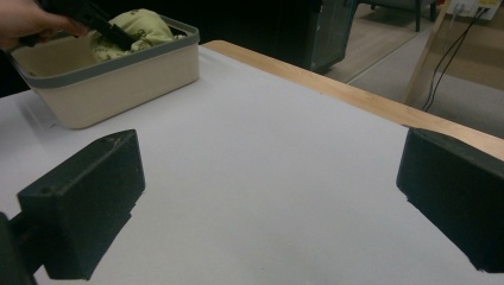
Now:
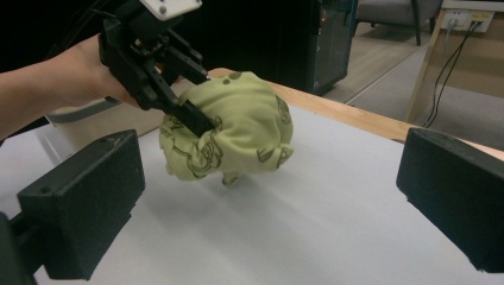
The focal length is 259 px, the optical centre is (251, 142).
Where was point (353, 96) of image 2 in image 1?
[350, 79]
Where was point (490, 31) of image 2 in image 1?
[495, 19]
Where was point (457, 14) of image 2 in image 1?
[464, 0]
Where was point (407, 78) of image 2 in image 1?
[404, 65]
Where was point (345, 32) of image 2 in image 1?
[345, 13]
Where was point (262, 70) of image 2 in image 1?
[260, 45]
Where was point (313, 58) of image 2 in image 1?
[312, 38]
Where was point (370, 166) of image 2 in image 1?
[380, 152]
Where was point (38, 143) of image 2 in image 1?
[17, 110]
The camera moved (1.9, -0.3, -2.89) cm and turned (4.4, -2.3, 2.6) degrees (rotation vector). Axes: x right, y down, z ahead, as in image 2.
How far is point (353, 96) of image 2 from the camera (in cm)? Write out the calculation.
In image 1: (350, 79)
Lens distortion: small
Corrected for the turn = (350, 79) rotated by (-4.4, 2.3, -2.6) degrees = (358, 94)
Shift in x = 358 - 353 = 5 px, too small to triangulate
Estimated depth ≈ 200.9 cm
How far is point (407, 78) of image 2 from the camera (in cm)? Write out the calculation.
In image 1: (404, 65)
Lens distortion: small
Corrected for the turn = (404, 65) rotated by (-4.4, 2.3, -2.6) degrees = (412, 78)
Shift in x = 412 - 407 = 5 px, too small to triangulate
Estimated depth ≈ 220.2 cm
